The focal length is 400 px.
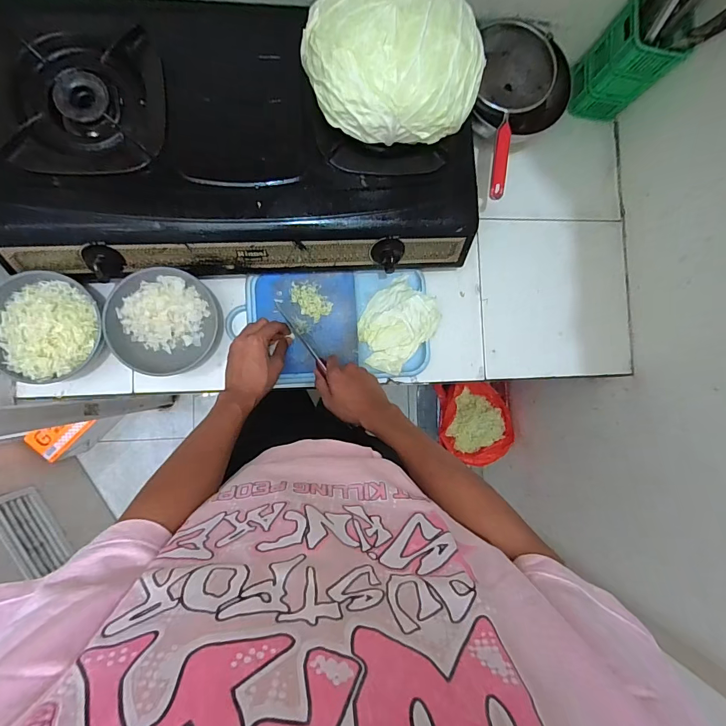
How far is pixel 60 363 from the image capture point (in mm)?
592

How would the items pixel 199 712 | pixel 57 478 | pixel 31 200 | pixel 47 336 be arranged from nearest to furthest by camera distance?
pixel 199 712 → pixel 31 200 → pixel 47 336 → pixel 57 478

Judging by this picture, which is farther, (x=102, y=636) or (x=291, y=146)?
(x=291, y=146)

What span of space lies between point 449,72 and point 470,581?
55.7cm

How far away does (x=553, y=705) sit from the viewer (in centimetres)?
22.3

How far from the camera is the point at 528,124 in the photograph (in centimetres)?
76.0

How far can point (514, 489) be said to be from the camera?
1199 millimetres

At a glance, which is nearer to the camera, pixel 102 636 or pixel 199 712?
pixel 199 712

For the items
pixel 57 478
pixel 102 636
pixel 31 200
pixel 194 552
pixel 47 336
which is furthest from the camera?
pixel 57 478

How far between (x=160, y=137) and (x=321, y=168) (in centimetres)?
22.5

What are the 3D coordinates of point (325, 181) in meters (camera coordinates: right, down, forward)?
(-0.056, -0.268, 0.597)

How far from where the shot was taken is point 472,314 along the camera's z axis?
0.752 metres

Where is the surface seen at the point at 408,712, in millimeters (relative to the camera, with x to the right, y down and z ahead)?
(23, 176, 203)

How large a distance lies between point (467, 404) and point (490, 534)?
2.796 ft

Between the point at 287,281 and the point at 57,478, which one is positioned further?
the point at 57,478

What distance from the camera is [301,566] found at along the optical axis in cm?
29.5

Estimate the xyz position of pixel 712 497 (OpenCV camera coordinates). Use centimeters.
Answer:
(56.9, 21.9, 65.7)

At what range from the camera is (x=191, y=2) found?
2.030ft

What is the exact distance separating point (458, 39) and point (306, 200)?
274 mm

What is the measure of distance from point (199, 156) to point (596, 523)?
105.5cm

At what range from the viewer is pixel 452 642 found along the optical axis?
255 mm

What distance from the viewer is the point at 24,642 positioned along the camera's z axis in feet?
0.790

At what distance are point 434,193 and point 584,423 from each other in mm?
655
